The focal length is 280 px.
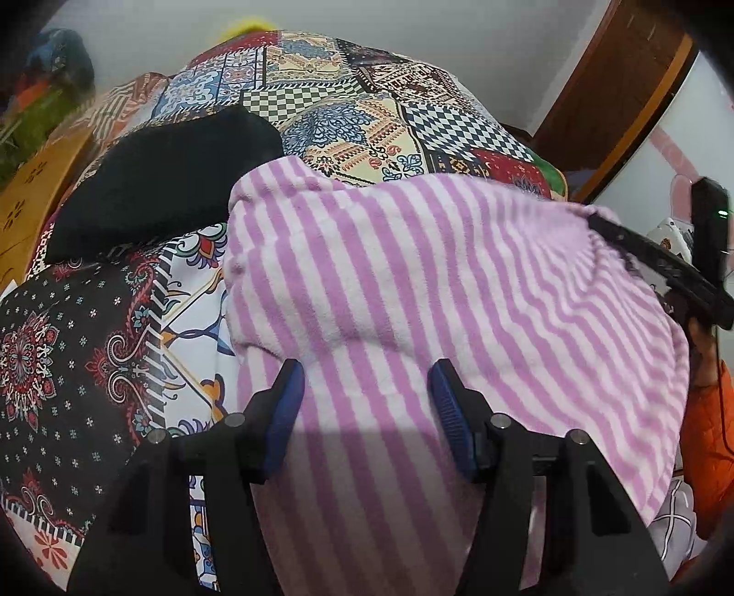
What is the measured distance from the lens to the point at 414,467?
0.287 ft

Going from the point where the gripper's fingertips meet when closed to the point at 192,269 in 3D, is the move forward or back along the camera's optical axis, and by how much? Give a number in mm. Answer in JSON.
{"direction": "forward", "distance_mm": 48}

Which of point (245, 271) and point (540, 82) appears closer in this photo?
point (245, 271)

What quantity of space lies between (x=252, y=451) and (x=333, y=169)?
0.22 meters

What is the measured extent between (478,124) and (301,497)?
510mm

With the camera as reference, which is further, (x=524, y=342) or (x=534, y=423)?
(x=524, y=342)

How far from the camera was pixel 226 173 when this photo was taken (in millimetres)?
204

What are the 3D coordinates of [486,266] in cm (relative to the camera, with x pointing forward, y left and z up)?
(14.2, -6.3, 1.6)

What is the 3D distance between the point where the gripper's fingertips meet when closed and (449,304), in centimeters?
5.0

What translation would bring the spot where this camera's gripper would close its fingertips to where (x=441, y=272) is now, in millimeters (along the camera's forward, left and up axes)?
(2, -35, 46)

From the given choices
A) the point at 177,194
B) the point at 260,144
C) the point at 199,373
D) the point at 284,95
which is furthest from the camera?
the point at 284,95

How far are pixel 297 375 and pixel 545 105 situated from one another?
2.63 m

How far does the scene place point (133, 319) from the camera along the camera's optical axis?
0.447 feet

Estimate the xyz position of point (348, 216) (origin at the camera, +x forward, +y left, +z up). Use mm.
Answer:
(129, 9, 37)

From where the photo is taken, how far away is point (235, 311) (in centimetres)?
12.0

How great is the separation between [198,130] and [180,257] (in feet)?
0.62

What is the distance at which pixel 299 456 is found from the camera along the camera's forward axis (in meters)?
0.09

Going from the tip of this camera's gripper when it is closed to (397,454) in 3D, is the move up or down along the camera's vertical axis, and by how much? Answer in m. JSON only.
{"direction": "down", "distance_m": 0.022}

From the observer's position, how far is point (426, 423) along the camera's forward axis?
9.8 cm

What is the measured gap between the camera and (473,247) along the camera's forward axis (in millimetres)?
141

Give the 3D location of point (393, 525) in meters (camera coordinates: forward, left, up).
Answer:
(0.075, -0.009, -0.081)

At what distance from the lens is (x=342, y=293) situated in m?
0.12

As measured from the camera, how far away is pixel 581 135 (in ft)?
4.37

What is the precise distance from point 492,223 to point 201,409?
0.20m

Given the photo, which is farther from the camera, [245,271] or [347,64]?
[347,64]

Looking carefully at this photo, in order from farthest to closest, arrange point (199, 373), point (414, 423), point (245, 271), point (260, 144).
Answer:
1. point (260, 144)
2. point (199, 373)
3. point (245, 271)
4. point (414, 423)

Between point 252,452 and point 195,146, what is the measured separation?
0.29 metres
